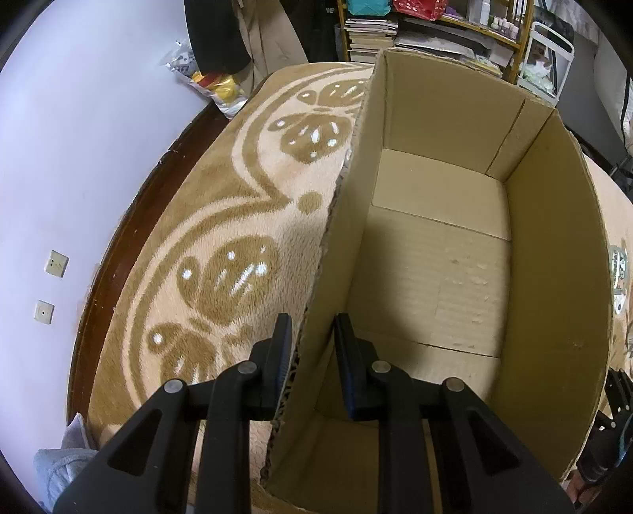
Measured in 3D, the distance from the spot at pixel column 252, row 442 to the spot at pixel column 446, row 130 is 0.297 m.
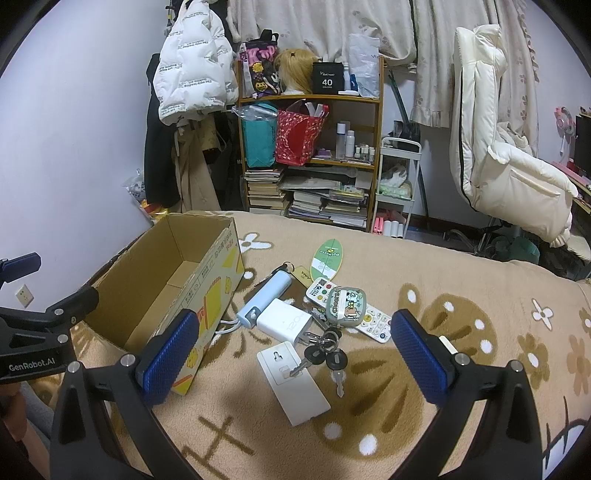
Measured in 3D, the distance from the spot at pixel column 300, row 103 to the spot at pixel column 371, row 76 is 0.346 m.
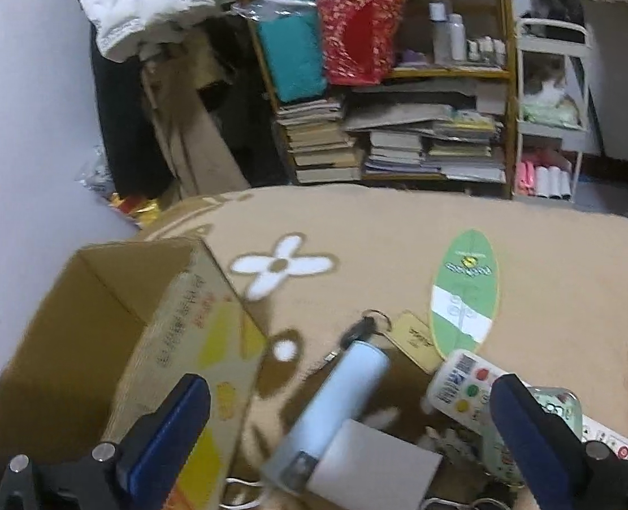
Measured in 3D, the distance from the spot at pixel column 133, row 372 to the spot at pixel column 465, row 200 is 0.346 m.
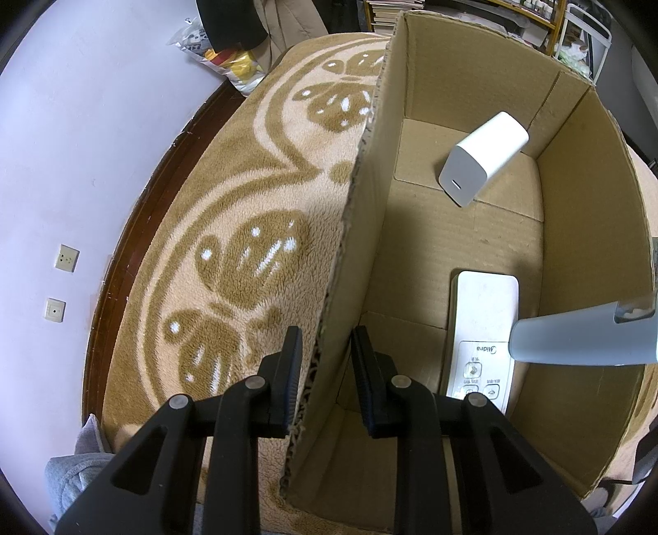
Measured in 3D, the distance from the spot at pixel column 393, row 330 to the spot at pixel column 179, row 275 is 0.198 m.
